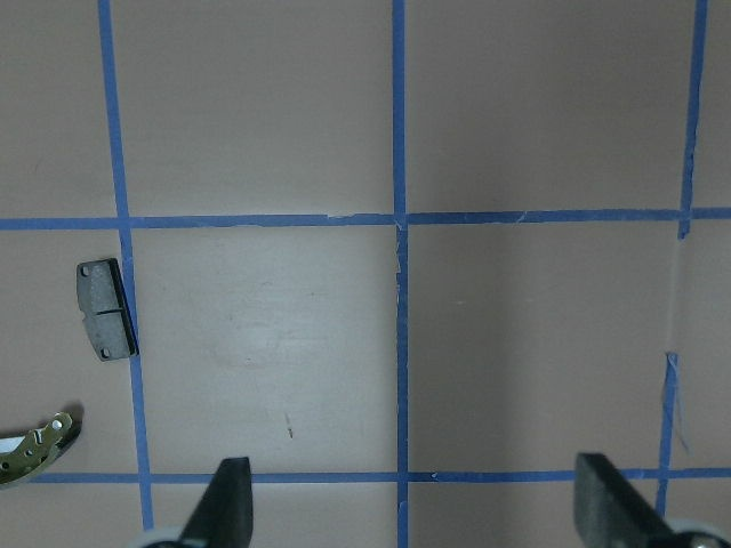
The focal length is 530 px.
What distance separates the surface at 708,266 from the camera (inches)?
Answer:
18.0
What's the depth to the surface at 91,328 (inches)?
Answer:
18.3
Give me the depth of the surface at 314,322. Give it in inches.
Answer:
18.5
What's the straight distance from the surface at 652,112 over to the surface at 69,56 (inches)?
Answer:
19.2
